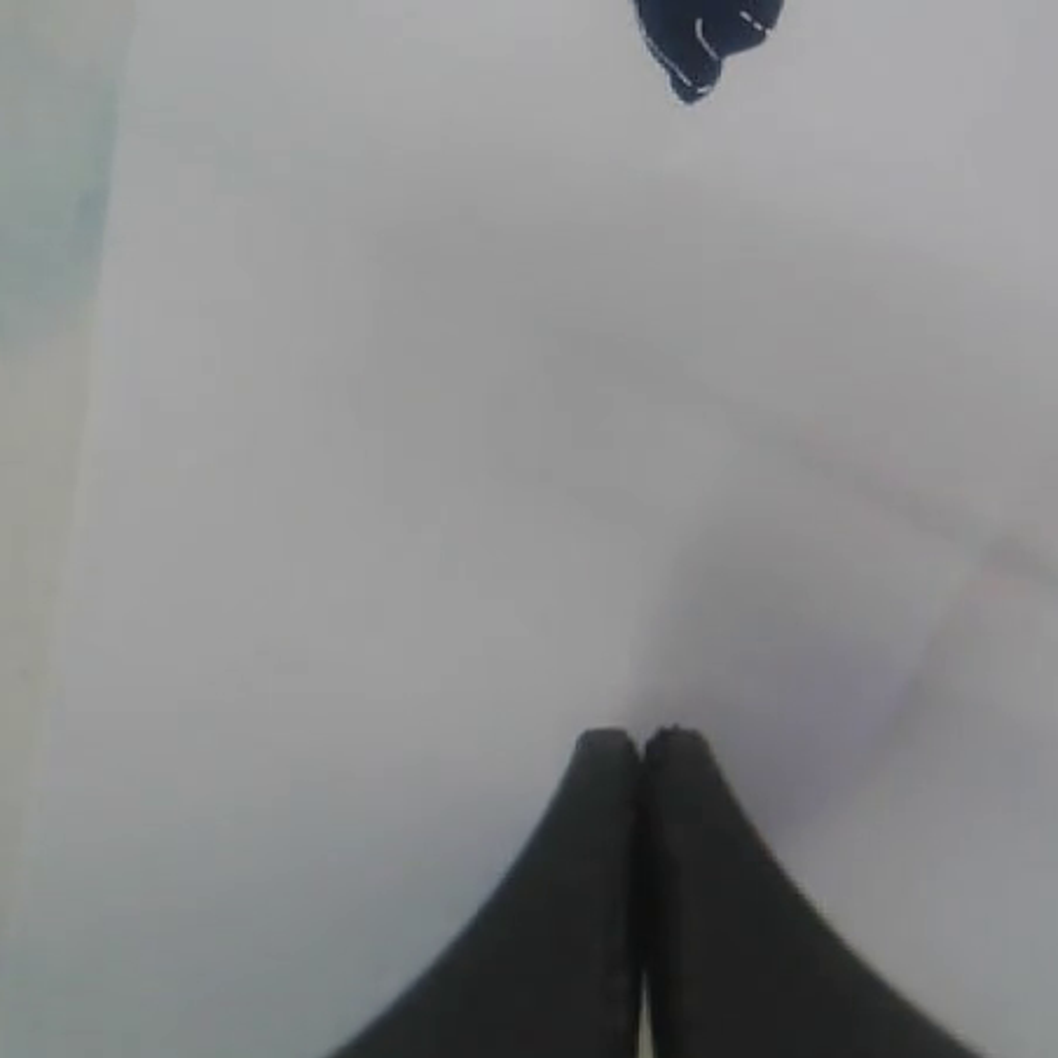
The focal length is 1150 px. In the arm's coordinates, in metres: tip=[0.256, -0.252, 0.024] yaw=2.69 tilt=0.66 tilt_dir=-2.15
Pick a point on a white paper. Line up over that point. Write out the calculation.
White paper: at (885, 415)
Spot straight below the gripper: (627, 820)
Gap right in the picture ≈ 0.032 m
Gap up in the picture ≈ 0.050 m
Picture right, in the arm's axes = (cos(yaw), sin(yaw)) = (cos(2.69), sin(2.69)) = (-0.900, 0.436)
Picture up, in the arm's axes = (-sin(yaw), cos(yaw)) = (-0.436, -0.900)
Move = gap right × picture right + gap up × picture up = 0.032 × (-0.900, 0.436) + 0.050 × (-0.436, -0.900) = (-0.051, -0.031) m
New position = tip + move = (0.256, -0.252) + (-0.051, -0.031) = (0.205, -0.283) m
Length of the move = √((-0.051)² + (-0.031)²) = 0.060 m
Already lined up (within 0.02 m)? 0.060 ≥ 0.02, so no
